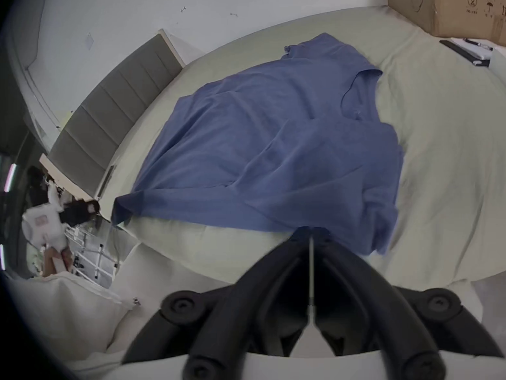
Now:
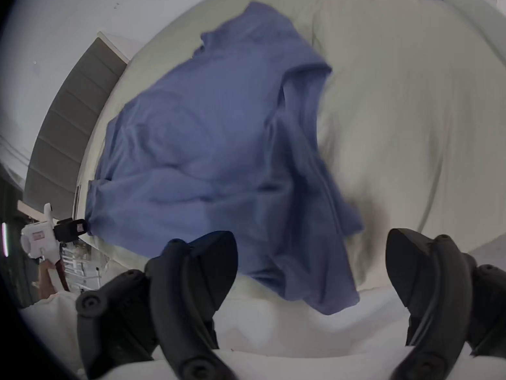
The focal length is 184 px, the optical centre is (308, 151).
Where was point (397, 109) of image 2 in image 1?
[455, 160]
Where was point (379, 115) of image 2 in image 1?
[443, 163]
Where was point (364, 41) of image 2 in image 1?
[431, 102]
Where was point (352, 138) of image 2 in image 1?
[425, 177]
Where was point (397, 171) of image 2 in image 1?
[454, 203]
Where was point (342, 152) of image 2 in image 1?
[418, 186]
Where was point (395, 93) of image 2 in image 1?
[454, 147]
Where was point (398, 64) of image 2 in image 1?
[456, 125]
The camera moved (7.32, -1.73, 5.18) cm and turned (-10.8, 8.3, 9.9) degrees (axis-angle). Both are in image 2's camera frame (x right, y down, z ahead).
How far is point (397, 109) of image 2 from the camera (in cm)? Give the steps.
Match in image 1: (455, 160)
Lens distortion: too large to triangulate
Estimated depth: about 16.1 cm
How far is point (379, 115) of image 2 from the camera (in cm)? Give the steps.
Match in image 1: (443, 163)
Lens distortion: too large to triangulate
Estimated depth: about 16.3 cm
